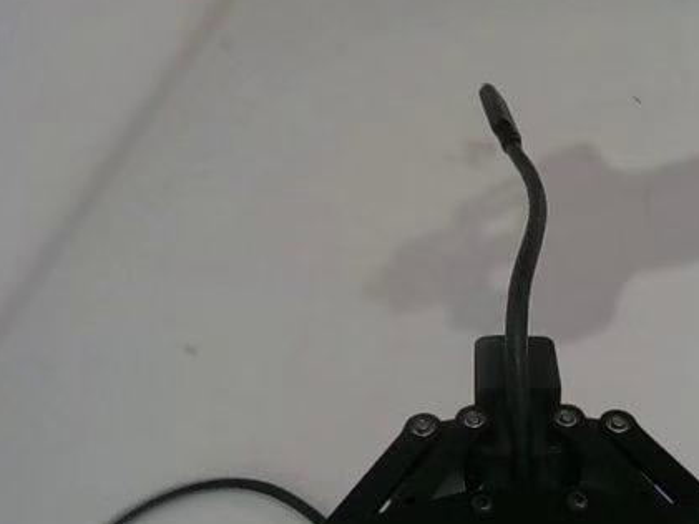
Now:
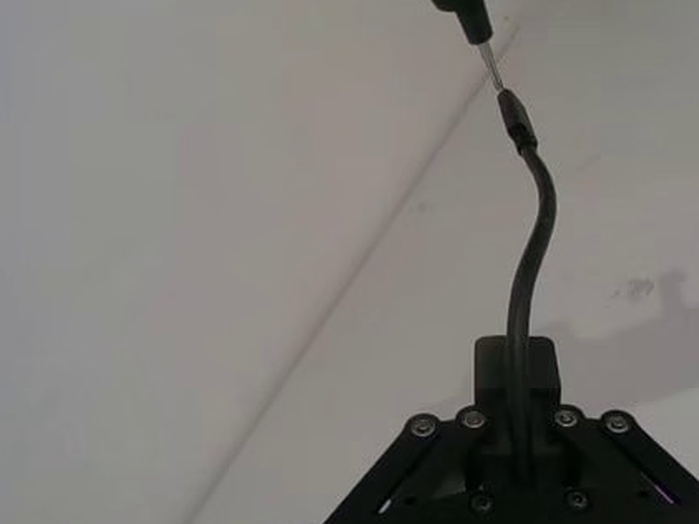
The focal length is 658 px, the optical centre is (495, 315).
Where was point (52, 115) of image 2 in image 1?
out of view
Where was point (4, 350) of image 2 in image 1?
out of view
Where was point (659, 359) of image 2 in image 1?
[498, 229]
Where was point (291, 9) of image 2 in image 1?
out of view
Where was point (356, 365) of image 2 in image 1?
[143, 230]
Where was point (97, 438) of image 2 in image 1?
out of view
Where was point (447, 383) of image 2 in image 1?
[254, 253]
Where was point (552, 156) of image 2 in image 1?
out of view
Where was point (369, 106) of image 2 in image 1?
out of view
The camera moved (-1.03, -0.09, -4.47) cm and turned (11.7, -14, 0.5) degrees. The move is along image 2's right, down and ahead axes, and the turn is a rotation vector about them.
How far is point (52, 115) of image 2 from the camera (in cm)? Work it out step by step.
Match in image 1: out of view, so can't triangulate
Estimated depth ≈ 43.3 cm
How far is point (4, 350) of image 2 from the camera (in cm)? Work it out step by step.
Match in image 1: out of view, so can't triangulate
Estimated depth ≈ 41.1 cm
